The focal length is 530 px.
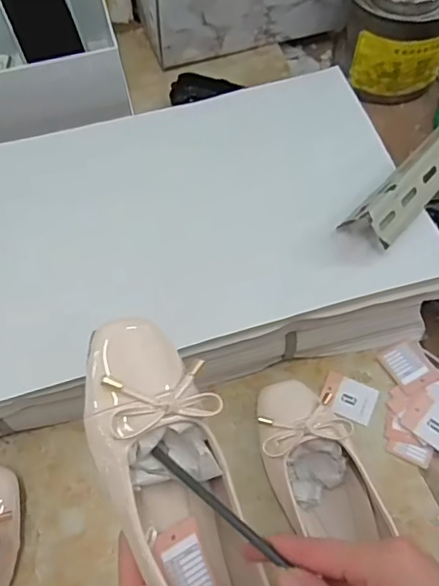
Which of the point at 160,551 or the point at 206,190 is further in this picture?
the point at 206,190

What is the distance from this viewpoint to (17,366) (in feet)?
1.506

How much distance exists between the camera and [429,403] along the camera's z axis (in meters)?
0.477

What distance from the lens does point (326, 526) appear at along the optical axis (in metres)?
0.420

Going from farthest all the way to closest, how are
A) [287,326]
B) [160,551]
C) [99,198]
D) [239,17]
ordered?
[239,17]
[99,198]
[287,326]
[160,551]

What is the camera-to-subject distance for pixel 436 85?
0.715 metres

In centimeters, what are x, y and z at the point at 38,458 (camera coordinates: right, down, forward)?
(-16.5, 15.1, 45.8)

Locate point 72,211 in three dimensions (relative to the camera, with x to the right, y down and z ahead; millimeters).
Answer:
(-140, -76, 505)

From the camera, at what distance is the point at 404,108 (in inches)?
27.55

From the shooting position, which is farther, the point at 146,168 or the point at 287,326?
the point at 146,168

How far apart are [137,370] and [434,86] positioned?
1.931 feet

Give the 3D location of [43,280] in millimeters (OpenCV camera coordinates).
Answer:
(-165, -11, 488)

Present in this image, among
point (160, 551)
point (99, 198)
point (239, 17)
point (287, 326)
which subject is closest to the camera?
point (160, 551)

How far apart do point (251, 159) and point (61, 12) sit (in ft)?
1.025

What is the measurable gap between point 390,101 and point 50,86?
1.412 ft

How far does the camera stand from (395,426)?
1.551ft

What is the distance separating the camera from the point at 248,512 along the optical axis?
44.4 centimetres

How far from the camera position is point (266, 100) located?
53.3 cm

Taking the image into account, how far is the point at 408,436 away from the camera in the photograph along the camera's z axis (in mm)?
466

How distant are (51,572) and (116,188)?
1.161 feet

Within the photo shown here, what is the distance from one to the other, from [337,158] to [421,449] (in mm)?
280

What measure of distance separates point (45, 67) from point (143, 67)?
127mm

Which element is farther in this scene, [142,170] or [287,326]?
[142,170]
